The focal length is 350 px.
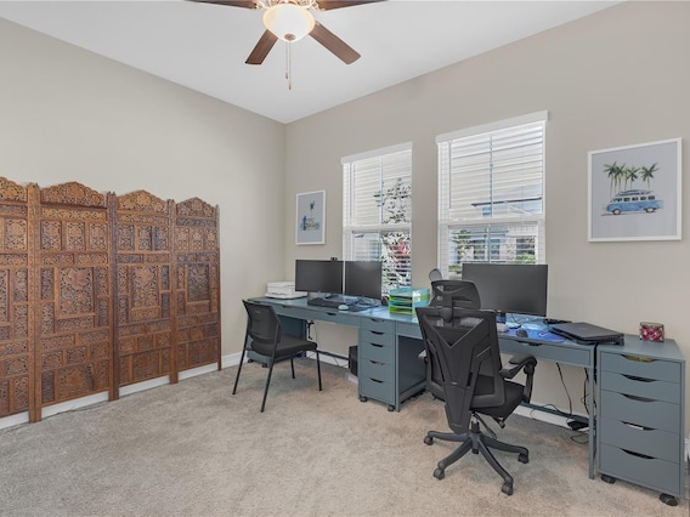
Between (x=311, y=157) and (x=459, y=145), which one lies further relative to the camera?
(x=311, y=157)

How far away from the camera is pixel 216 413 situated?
2.96 meters

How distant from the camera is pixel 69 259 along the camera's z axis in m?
3.02

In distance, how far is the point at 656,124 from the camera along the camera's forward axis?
2313 mm

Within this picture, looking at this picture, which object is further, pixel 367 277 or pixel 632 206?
pixel 367 277

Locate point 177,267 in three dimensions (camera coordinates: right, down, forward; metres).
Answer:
(-1.75, 0.10, 3.71)

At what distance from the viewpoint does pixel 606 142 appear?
250cm

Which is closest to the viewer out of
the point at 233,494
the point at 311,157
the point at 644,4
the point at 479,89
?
the point at 233,494

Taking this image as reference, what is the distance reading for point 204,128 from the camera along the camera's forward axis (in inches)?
157

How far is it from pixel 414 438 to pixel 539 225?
1.95 metres

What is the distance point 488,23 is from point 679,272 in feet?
7.37

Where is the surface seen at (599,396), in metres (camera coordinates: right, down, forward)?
(1.49, 0.80, 2.00)

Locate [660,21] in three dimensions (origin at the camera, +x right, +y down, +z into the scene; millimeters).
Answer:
(2128, -1603, 2302)

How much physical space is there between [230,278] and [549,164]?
3491mm

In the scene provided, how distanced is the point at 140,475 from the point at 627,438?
285 cm

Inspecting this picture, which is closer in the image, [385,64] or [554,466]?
[554,466]

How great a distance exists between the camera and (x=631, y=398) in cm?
192

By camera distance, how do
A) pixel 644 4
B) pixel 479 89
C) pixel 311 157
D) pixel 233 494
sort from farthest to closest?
pixel 311 157 > pixel 479 89 > pixel 644 4 > pixel 233 494

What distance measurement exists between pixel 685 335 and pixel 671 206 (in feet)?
2.78

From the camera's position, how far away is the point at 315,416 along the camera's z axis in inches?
113

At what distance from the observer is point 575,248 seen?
263cm

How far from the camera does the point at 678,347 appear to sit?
83.6 inches

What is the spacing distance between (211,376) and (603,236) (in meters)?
3.85
